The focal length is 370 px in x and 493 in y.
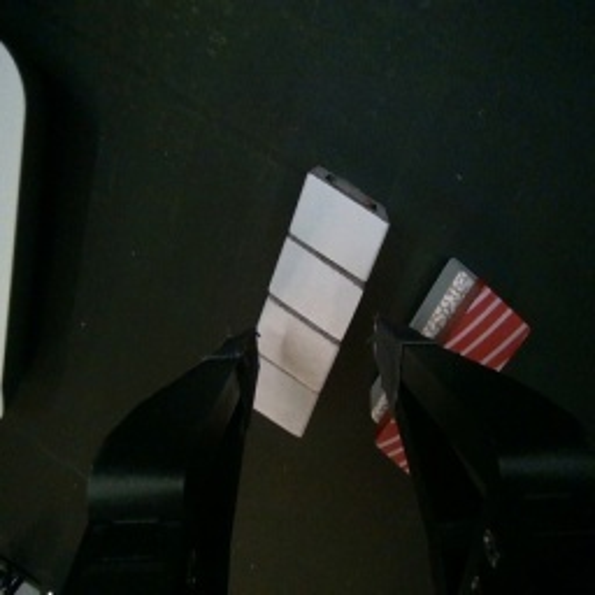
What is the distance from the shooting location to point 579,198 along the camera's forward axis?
166 mm

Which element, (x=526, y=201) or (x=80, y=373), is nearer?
(x=526, y=201)

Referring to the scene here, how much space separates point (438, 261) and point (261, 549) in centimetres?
19.1

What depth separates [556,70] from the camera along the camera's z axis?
0.156 m

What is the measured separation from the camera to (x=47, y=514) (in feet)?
0.979

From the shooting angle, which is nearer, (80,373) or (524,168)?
(524,168)

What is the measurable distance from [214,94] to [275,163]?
0.041 m

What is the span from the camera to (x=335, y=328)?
165 mm

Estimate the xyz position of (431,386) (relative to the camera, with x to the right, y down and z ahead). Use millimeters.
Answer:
(36, 19, 99)

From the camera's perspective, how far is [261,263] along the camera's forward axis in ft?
0.667

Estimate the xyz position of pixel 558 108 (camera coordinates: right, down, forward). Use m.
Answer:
(0.115, -0.062, 0.159)

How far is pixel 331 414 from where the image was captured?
22.0 centimetres

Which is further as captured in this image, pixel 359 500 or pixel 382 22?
pixel 359 500

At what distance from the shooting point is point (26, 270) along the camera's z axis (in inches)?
8.34

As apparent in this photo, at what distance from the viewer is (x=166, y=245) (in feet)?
0.695

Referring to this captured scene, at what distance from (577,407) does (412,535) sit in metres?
0.109

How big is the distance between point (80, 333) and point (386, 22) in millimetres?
230

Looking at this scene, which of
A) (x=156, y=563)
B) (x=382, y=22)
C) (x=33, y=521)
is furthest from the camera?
(x=33, y=521)

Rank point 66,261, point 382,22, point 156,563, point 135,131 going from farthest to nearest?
point 66,261 → point 135,131 → point 382,22 → point 156,563

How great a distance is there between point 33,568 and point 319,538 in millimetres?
266

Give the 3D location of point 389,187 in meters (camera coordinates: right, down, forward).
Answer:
(0.044, -0.040, 0.180)

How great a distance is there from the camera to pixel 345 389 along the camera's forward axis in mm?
214
